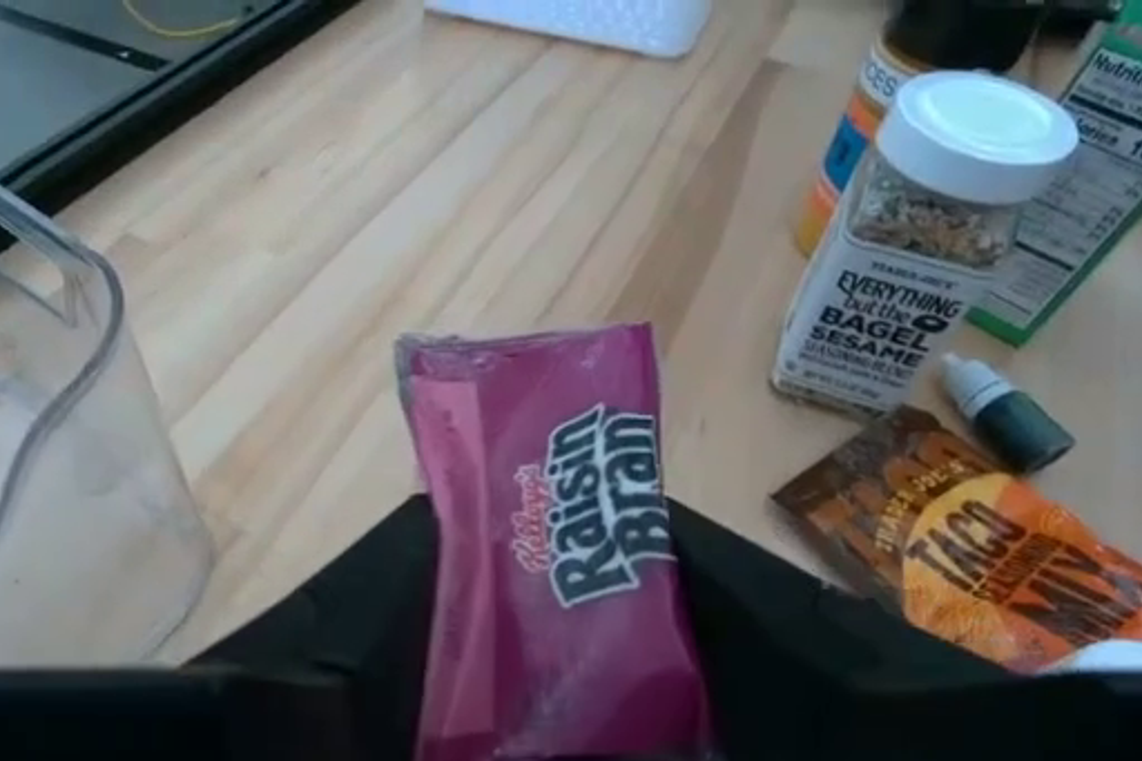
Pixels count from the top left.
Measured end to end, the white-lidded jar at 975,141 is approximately 11 centimeters.
